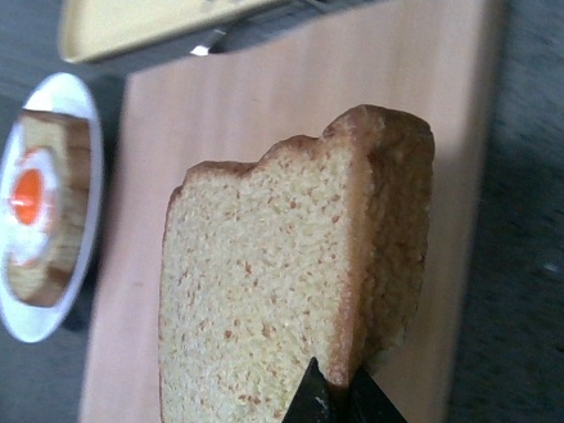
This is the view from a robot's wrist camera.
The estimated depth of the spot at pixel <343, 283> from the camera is 91 millimetres.
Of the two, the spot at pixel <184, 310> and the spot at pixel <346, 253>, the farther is the spot at pixel <184, 310>.
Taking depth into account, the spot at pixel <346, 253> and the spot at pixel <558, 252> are 95 millimetres apart.
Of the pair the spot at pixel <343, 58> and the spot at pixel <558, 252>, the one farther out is the spot at pixel <343, 58>.
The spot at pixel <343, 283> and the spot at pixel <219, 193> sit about 63 millimetres from each other.
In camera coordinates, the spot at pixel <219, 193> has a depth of 144 millimetres.
